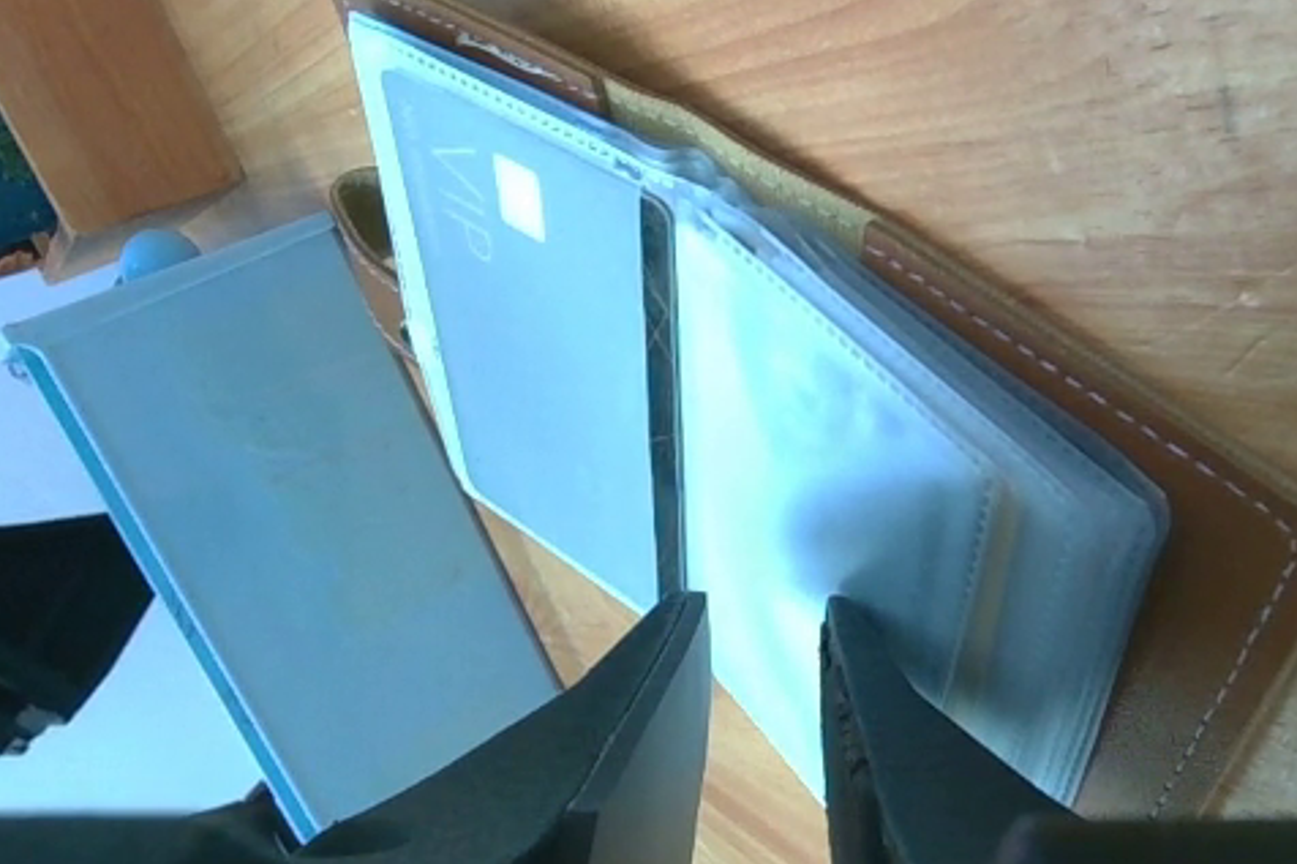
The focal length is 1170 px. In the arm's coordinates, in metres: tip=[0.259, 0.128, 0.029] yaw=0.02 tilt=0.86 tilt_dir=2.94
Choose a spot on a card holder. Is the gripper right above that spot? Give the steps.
Card holder: at (1254, 565)
Where the gripper would land: (809, 588)
Error right in the picture ≈ 0.052 m
Error up in the picture ≈ 0.038 m
Picture right, in the arm's axes = (cos(yaw), sin(yaw)) = (cos(0.02), sin(0.02)) = (1.000, 0.020)
Picture up, in the arm's axes = (-sin(yaw), cos(yaw)) = (-0.020, 1.000)
Move = error right × picture right + error up × picture up = 0.052 × (1.000, 0.020) + 0.038 × (-0.020, 1.000) = (0.051, 0.039) m
Target = tip + move = (0.259, 0.128) + (0.051, 0.039) = (0.310, 0.167) m
Length of the move = √(0.051² + 0.039²) = 0.064 m
Lined up (within 0.02 m)? 0.064 ≥ 0.02, so no
